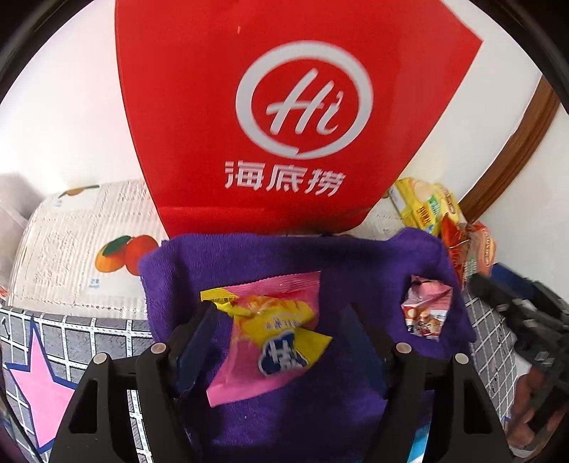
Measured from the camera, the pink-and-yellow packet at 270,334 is 124 millimeters away.
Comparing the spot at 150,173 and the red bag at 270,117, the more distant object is the spot at 150,173.
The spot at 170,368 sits 63 millimeters from the camera.
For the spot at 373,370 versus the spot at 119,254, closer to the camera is the spot at 373,370.
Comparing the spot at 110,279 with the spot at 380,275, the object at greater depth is the spot at 380,275.
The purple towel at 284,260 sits 199 millimeters from the camera.
